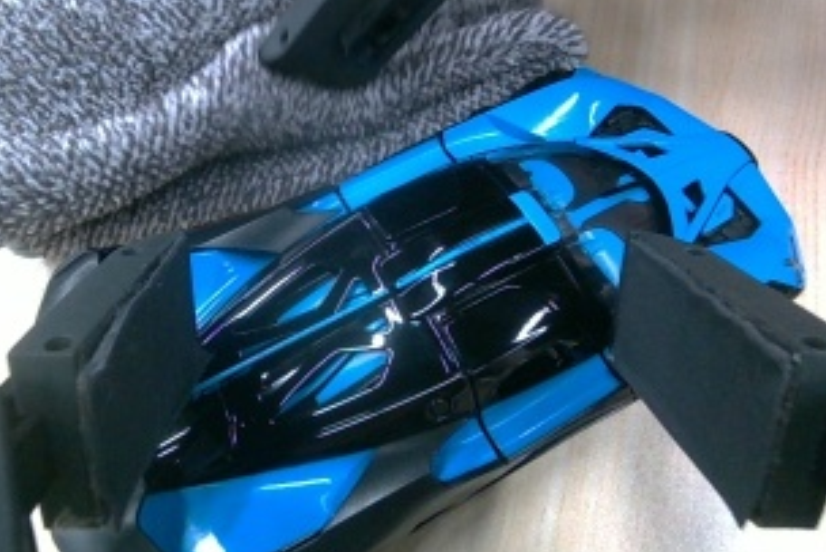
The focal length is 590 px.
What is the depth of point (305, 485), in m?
0.082
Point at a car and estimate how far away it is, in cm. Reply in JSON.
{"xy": [406, 297], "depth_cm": 9.2}
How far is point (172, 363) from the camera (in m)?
0.080
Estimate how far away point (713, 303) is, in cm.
7.0
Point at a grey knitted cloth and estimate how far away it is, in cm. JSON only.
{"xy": [112, 129], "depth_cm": 11.7}
